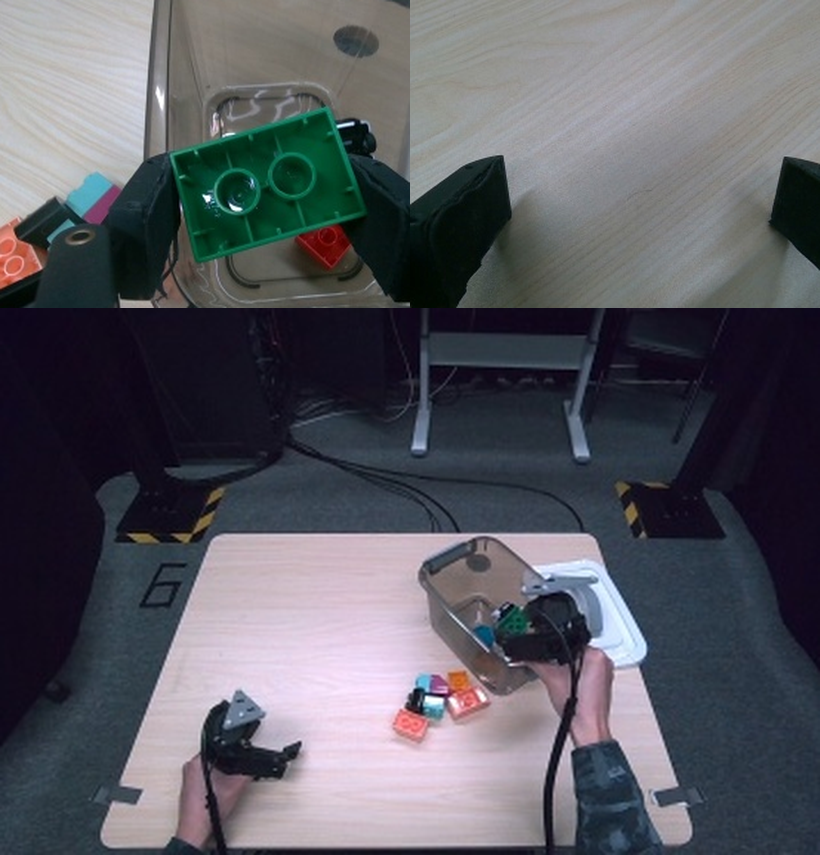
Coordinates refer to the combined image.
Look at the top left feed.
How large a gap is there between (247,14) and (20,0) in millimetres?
308

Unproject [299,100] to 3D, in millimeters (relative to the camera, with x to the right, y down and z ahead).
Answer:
(91, -52, 303)

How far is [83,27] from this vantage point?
14.83 inches

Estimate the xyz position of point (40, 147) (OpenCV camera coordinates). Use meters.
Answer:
(-0.147, -0.006, 0.303)

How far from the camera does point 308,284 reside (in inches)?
8.88

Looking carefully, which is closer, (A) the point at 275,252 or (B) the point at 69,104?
(A) the point at 275,252

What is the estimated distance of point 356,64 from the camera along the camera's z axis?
1.040 ft

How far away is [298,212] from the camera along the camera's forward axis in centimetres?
8.1

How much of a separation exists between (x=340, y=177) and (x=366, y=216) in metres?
0.012

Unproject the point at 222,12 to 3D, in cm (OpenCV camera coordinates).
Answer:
(1.4, -11.1, 25.3)

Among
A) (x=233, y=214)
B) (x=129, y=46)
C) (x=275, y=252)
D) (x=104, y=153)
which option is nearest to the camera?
(x=233, y=214)

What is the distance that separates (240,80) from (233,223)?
0.254 m

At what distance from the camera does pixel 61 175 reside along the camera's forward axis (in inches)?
11.30

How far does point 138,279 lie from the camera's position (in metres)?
0.072

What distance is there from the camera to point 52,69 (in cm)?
34.9

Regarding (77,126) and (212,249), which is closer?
(212,249)

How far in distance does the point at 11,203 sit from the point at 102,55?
0.172 m

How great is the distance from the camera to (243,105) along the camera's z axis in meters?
0.306

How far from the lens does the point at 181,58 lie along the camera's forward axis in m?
0.200

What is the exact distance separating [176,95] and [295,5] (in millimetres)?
143

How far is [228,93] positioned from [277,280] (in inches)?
6.89

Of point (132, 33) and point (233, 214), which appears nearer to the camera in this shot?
point (233, 214)

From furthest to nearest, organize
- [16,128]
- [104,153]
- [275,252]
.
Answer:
[16,128]
[104,153]
[275,252]
